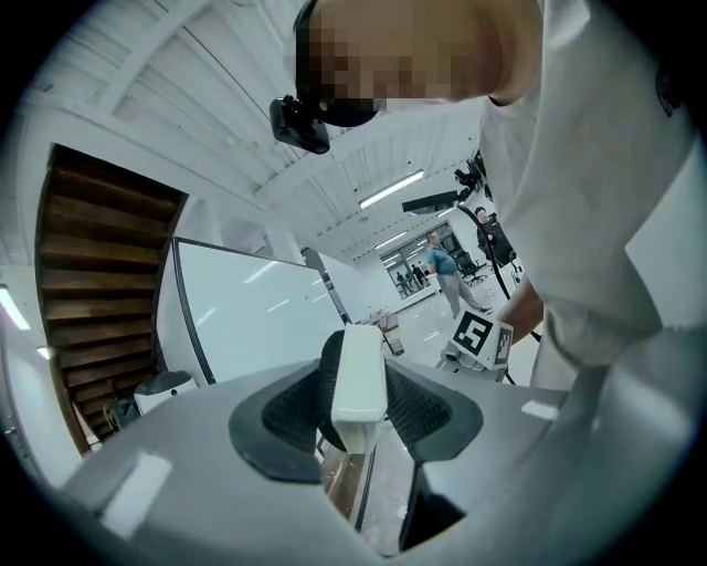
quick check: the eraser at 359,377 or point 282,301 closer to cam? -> the eraser at 359,377
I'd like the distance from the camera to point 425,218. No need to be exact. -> 452 cm
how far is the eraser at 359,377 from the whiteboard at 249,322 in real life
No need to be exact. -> 63 cm
